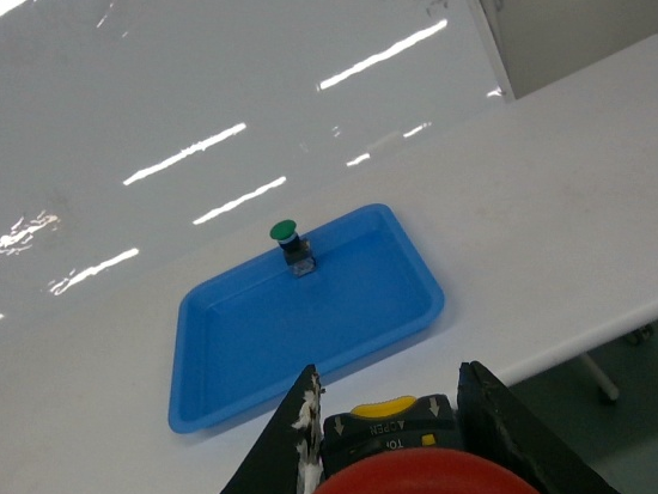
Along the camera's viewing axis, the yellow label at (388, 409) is 9.4 centimeters out.
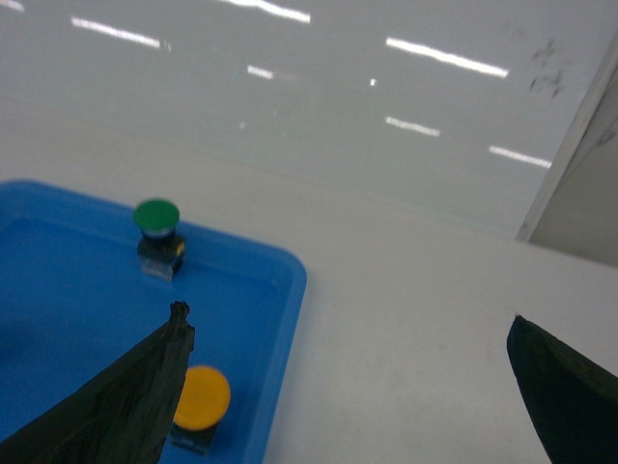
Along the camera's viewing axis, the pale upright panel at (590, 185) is 52.8 centimeters out.
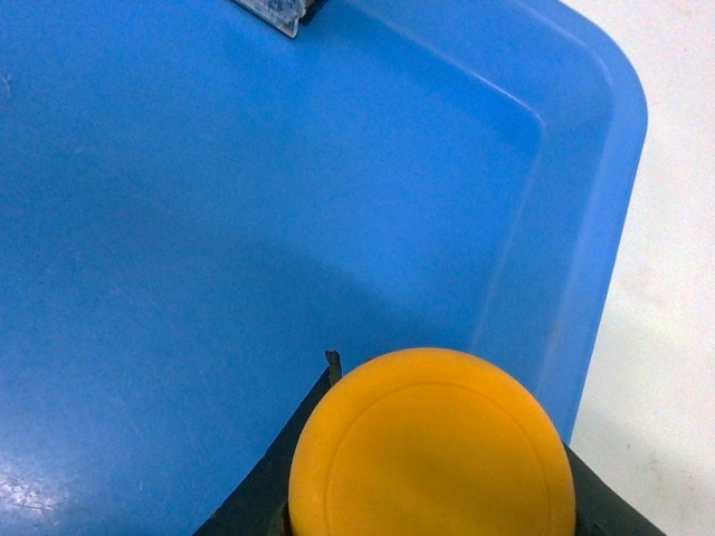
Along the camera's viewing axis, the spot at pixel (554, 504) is 6.7 centimeters out.
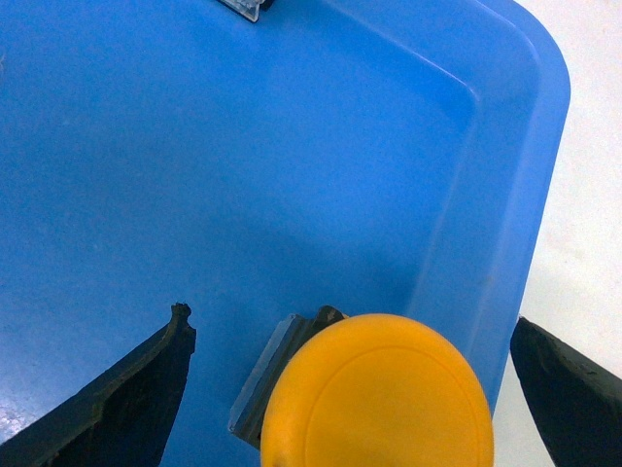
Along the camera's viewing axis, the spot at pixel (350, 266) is 14.3 centimeters out.
